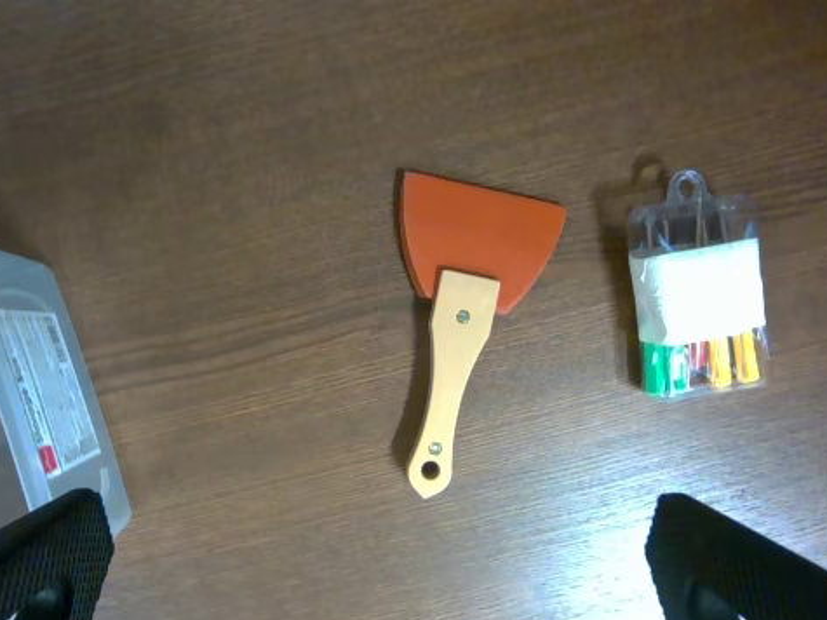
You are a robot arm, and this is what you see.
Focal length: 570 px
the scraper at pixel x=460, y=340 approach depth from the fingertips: 214 mm
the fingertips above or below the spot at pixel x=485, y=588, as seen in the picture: above
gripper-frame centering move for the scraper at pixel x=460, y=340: right: 48 mm and down: 77 mm
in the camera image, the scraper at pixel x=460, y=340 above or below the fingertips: above
